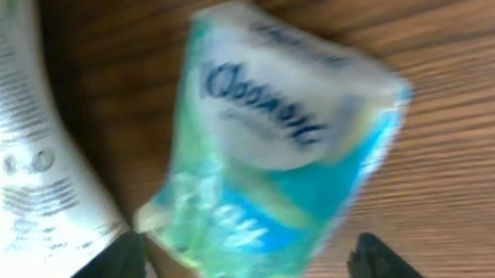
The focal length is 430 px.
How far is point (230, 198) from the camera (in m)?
0.105
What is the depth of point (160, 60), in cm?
14.5
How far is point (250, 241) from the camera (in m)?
0.108
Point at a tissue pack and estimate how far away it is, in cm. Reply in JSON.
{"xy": [277, 146], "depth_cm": 9.6}
